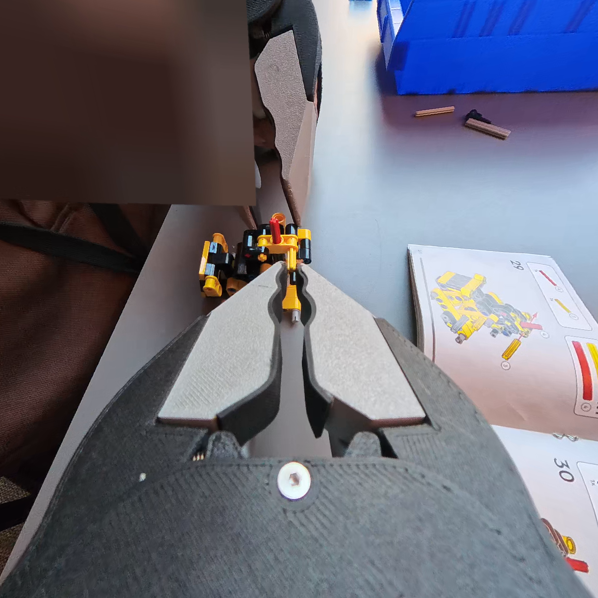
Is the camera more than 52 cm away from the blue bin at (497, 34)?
no
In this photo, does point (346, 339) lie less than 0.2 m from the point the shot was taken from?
yes
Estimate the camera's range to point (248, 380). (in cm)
Point (248, 380) sits about 7.3 cm away.
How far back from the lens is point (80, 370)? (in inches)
7.6 in from the camera.
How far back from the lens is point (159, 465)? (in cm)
It's roughly 5.5 cm from the lens.
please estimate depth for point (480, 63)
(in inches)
Close to 10.5 in.
